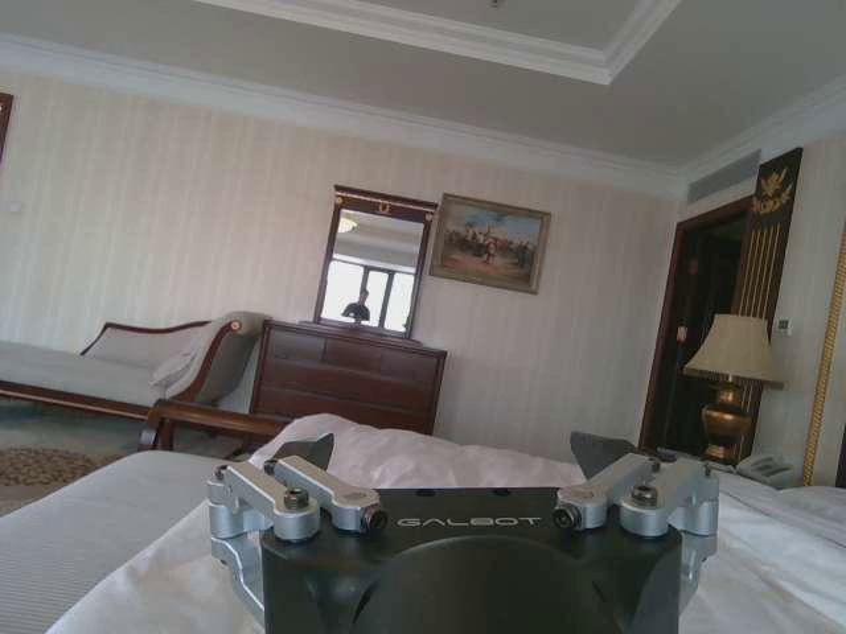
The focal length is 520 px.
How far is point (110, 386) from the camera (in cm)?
279.9
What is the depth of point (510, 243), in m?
3.638
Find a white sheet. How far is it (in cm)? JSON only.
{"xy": [773, 577], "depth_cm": 101.8}
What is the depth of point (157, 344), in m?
3.363
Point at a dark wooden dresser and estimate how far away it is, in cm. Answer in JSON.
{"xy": [380, 382], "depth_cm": 313.6}
